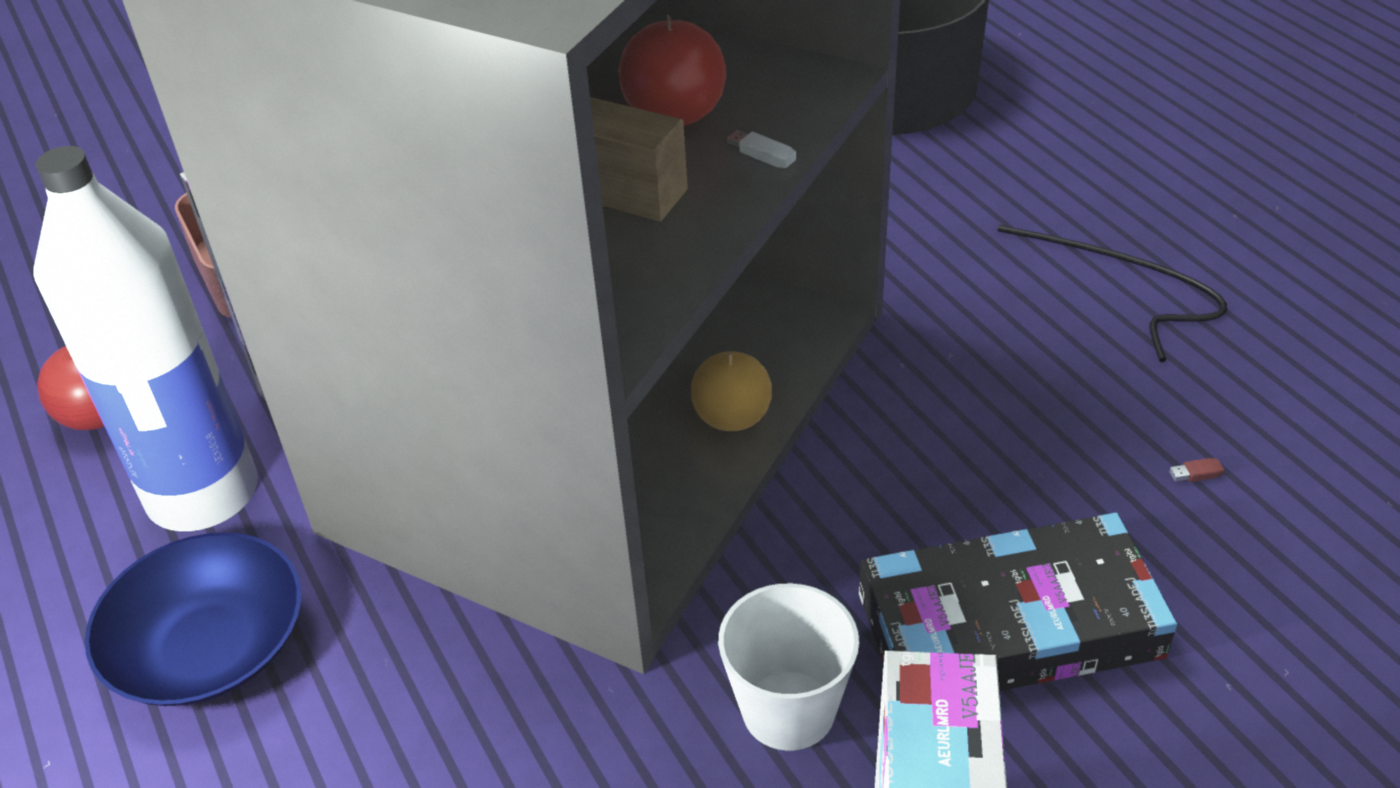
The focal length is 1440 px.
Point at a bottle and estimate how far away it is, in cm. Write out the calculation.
Location: (140, 349)
Edge pixels: (76, 364), (194, 308)
Size in pixels = sqrt((194 - 76)^2 + (364 - 308)^2) = 131 px
Real size: about 8.6 cm
Depth = focal length * real size / size in pixels = 1440 * 8.6 / 131 = 94.5 cm
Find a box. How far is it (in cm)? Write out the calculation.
Location: (1023, 601)
Edge pixels: (873, 635), (1155, 583)
Size in pixels = sqrt((1155 - 873)^2 + (635 - 583)^2) = 287 px
Real size: about 19.3 cm
Depth = focal length * real size / size in pixels = 1440 * 19.3 / 287 = 96.8 cm
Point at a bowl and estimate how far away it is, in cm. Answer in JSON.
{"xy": [193, 619], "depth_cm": 103.2}
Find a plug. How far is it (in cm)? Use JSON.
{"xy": [763, 148], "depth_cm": 97.9}
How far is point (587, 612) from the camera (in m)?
0.968
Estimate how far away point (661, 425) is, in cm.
113.5
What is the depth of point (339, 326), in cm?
88.7
